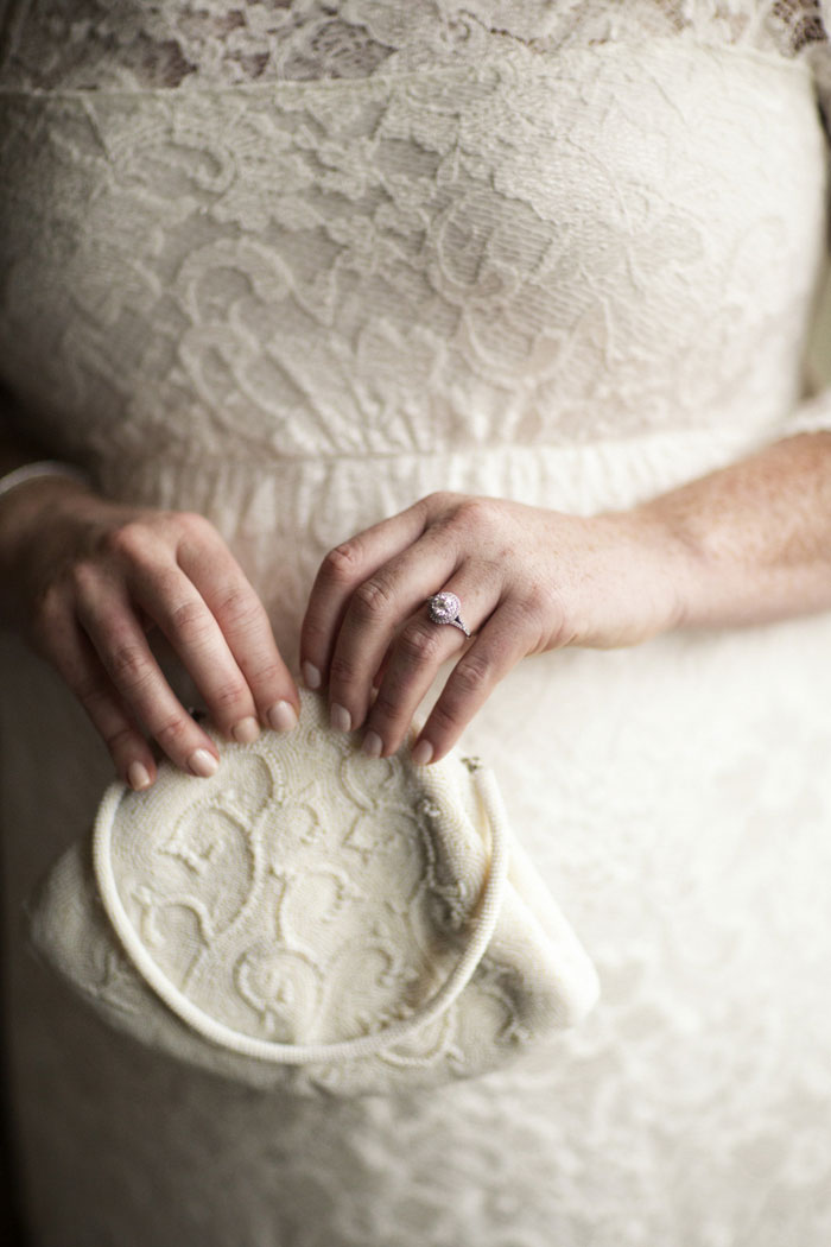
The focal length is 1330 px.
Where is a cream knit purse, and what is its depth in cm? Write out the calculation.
Pixel: (312, 920)
Opposite edges: (44, 886), (582, 950)
Size in the image = √((582 - 44)² + (950 - 886)²) = 542 px
Physical size ≈ 21.5 cm
Depth = focal length · physical size / size in the image = 1330 · 21.5 / 542 = 52.8 cm
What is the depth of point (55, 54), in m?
0.568
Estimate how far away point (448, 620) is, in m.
0.500
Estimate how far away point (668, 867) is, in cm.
60.2
